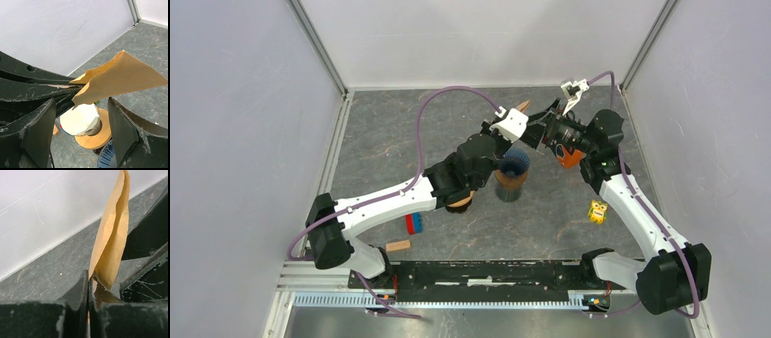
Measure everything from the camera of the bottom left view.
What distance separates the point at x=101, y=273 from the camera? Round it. The camera is separated from the point at x=101, y=273 by 5 in.
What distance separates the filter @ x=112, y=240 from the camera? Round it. The camera is separated from the filter @ x=112, y=240 by 5 in.
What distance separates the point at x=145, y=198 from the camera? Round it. The camera is separated from the point at x=145, y=198 by 25 in.
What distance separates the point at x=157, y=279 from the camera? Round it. The camera is separated from the point at x=157, y=279 by 3 in.
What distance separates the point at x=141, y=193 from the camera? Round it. The camera is separated from the point at x=141, y=193 by 26 in.
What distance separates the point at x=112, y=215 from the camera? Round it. The camera is separated from the point at x=112, y=215 by 4 in.
